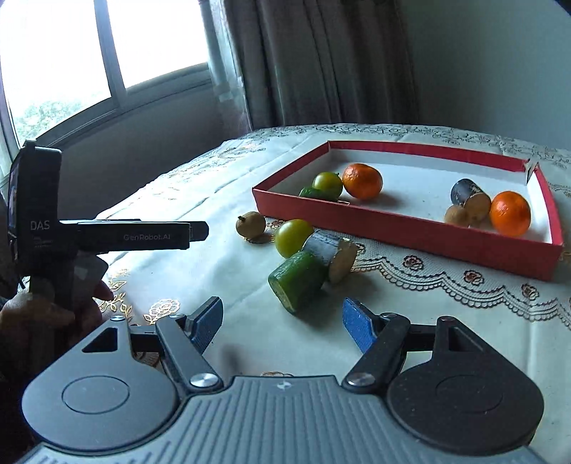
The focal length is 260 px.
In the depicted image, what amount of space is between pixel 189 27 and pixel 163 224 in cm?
102.9

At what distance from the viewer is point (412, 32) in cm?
86.9

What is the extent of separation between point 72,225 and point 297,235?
0.175m

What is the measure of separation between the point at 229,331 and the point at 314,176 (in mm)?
260

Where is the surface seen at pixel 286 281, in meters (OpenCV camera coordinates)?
(0.002, 0.028, 0.173)

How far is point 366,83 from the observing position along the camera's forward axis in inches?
39.21

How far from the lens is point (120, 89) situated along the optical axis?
0.730 metres

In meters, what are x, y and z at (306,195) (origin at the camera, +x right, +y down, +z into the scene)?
(0.023, -0.043, 0.266)

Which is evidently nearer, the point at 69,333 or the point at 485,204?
the point at 69,333

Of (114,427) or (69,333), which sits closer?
(114,427)

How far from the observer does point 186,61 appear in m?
0.810

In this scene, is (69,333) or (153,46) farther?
(153,46)

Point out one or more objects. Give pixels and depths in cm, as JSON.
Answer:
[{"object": "brown fruit", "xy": [251, 223], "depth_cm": 26.6}, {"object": "green tomato", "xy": [293, 238], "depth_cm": 22.0}, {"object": "red tray", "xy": [393, 228], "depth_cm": 20.6}]

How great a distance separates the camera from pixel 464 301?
0.498 feet

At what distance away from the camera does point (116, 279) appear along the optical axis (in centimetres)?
26.3

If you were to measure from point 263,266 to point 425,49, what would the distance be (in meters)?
1.287

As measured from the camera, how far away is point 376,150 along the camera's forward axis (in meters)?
0.363

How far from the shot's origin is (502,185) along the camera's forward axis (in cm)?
24.8
